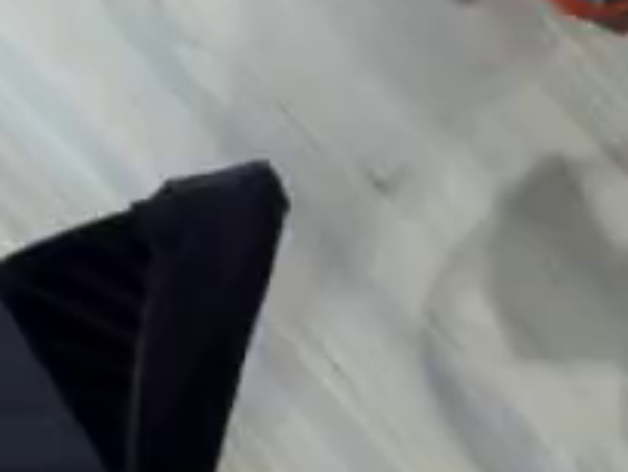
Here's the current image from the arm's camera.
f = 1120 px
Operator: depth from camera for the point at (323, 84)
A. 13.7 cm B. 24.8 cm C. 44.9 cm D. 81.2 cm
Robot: C.
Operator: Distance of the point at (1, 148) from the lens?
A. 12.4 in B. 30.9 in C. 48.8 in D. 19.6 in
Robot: D.
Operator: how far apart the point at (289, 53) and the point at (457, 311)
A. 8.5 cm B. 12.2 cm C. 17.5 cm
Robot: B.
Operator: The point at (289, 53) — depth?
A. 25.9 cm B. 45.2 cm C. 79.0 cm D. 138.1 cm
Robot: B.
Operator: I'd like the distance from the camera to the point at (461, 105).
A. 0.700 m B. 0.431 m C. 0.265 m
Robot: B.
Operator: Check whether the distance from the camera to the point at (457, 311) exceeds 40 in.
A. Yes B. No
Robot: B.
